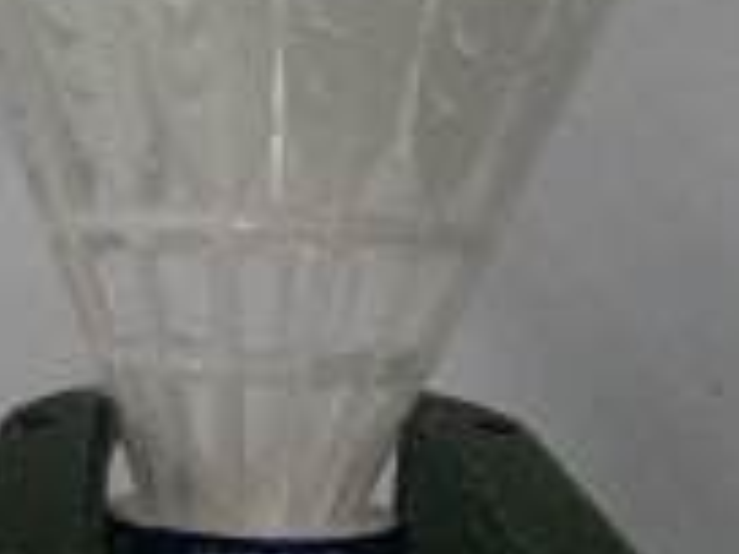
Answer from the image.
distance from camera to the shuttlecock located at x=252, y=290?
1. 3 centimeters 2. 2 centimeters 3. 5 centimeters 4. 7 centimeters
4
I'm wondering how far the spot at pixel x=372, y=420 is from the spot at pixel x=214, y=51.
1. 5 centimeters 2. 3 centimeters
2
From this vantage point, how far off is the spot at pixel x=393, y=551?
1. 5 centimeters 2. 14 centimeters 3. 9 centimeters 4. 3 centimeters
3
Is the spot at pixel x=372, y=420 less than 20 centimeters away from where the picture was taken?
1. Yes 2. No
1
